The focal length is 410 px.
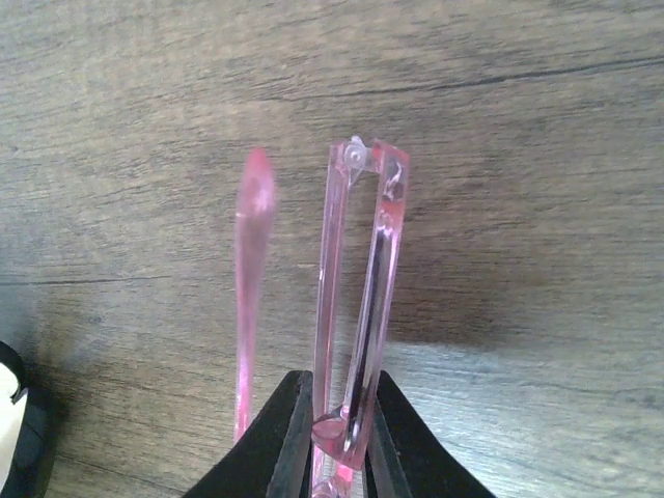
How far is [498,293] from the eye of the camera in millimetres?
99

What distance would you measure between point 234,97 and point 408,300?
0.236ft

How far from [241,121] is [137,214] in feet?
0.153

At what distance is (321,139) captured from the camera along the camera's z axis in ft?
0.344

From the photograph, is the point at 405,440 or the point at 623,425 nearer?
the point at 405,440

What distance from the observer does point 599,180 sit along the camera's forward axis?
8.8 centimetres

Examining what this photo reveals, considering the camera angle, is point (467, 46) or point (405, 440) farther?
point (467, 46)

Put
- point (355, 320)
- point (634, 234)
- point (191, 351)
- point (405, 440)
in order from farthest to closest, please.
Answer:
point (191, 351), point (355, 320), point (634, 234), point (405, 440)

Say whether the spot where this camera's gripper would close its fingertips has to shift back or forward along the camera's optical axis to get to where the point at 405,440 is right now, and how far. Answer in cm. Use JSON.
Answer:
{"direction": "back", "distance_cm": 3.3}

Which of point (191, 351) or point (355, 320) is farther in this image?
point (191, 351)

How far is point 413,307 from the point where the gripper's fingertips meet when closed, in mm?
30

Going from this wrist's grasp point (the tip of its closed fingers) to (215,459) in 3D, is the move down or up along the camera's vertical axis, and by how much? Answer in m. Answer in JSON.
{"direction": "down", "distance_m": 0.037}

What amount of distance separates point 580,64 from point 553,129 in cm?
1.4

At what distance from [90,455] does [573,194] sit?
0.613 feet

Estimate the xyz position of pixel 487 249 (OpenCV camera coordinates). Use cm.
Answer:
(3.8, 0.0, 9.8)

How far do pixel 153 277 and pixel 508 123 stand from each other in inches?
4.40

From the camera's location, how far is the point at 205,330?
0.419 ft

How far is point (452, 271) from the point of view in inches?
3.98

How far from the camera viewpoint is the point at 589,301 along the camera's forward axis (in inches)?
3.65

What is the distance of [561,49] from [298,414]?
0.303 ft

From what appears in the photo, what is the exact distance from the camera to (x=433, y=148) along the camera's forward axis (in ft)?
0.318

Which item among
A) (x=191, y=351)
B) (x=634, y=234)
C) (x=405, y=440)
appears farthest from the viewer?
(x=191, y=351)

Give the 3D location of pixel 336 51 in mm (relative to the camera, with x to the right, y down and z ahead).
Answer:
(2, -49, 100)

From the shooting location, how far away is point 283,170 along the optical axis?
110 mm

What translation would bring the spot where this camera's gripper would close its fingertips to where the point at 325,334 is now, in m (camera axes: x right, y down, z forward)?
(-0.003, -0.010, 0.019)

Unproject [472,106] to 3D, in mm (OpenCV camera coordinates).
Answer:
(33, -33, 93)

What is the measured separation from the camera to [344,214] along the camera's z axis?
0.107 m
